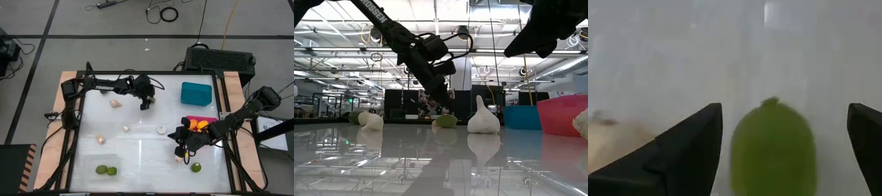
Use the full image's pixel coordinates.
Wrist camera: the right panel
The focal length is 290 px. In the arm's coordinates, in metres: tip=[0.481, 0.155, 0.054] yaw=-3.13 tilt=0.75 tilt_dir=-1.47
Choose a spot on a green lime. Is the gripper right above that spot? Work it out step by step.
Green lime: at (774, 165)
Where the gripper would land: (789, 137)
Error right in the image: about -0.008 m
Error up in the image: about -0.013 m
Image right, in the arm's axes = (cos(yaw), sin(yaw)) = (cos(-3.13), sin(-3.13)) = (-1.000, -0.012)
Image up, in the arm's axes = (-sin(yaw), cos(yaw)) = (0.012, -1.000)
Move = error right * image right + error up * image up = -0.008 * (-1.000, -0.012) + (-0.013) * (0.012, -1.000) = (0.008, 0.013) m
Target = tip + move = (0.481, 0.155) + (0.008, 0.013) = (0.489, 0.168) m
Length of the move = sqrt(0.008^2 + 0.013^2) = 0.015 m
Lined up (within 0.02 m)? 0.015 < 0.02, so yes
